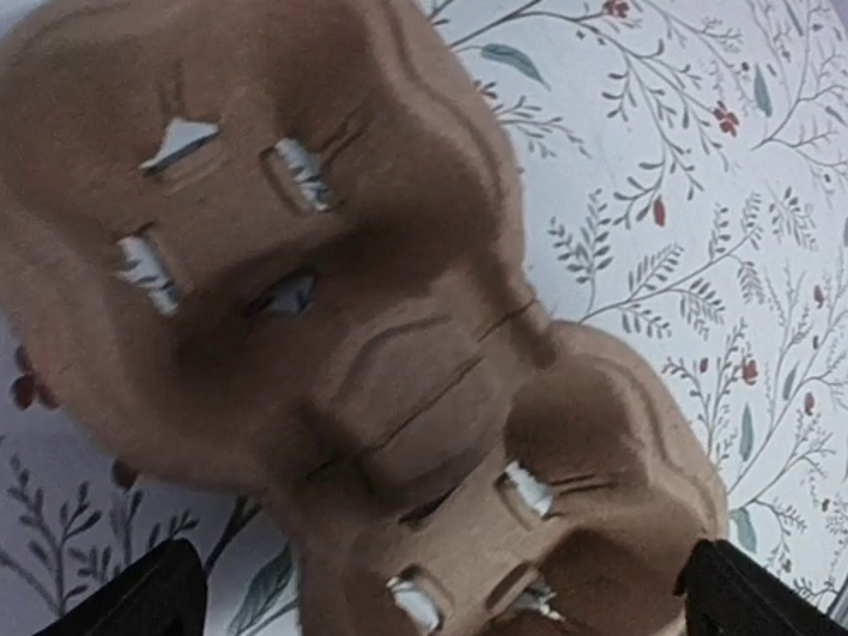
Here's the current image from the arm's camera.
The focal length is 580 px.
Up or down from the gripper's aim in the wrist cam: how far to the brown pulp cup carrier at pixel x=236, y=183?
Up 5.0 cm
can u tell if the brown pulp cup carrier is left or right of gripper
Left
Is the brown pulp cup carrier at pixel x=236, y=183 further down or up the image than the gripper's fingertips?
Up
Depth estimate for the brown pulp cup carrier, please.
13.9 cm
